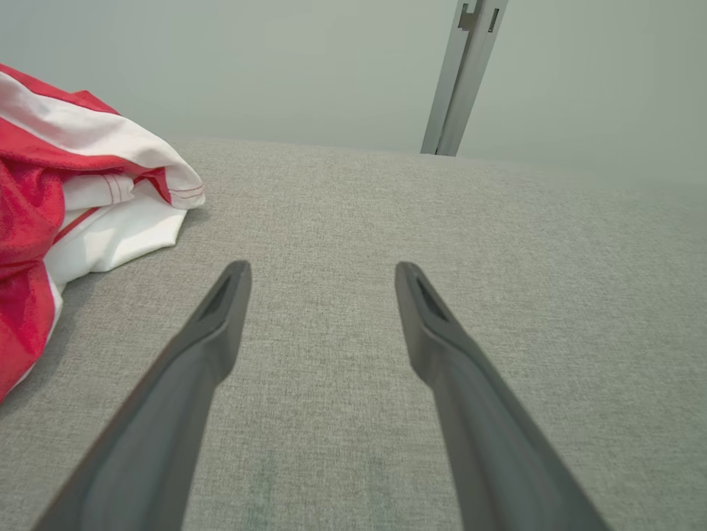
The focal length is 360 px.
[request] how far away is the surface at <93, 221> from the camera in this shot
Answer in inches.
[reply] 8 in.
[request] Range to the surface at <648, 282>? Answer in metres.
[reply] 0.28 m.
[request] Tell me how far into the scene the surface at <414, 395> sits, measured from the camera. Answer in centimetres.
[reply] 19 cm.
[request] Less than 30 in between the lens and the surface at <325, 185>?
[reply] Yes.
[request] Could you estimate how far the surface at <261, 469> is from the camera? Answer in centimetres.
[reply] 16 cm.
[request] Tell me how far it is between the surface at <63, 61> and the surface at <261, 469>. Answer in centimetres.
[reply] 75 cm.
